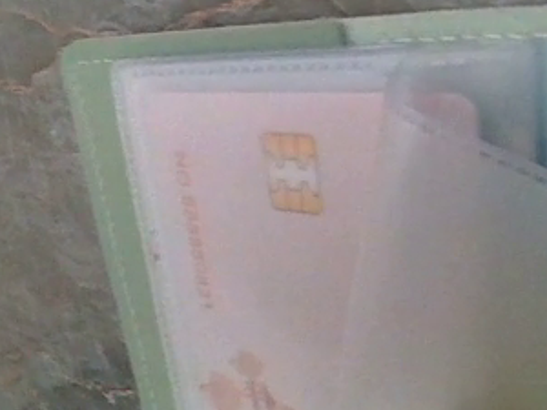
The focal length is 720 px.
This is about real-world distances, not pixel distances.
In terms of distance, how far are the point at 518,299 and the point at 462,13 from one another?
35 mm

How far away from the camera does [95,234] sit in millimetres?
157

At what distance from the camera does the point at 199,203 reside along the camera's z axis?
0.371 feet

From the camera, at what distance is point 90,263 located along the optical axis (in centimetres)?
16.3

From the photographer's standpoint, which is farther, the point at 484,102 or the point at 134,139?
the point at 134,139

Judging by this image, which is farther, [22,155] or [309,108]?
[22,155]

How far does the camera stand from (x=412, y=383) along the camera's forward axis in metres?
0.096

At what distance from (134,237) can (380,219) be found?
6.5cm

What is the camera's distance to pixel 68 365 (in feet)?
0.615

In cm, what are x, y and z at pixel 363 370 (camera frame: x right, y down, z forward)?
(1.3, 2.4, 10.1)

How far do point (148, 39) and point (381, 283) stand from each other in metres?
0.061

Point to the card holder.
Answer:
(135,230)

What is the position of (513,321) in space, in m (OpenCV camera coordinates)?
(0.029, 0.014, 0.085)

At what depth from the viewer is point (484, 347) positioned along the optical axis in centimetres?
8.8

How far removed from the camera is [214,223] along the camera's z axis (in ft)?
0.370

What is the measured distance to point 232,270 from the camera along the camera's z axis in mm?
114

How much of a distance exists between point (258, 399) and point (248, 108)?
0.166ft
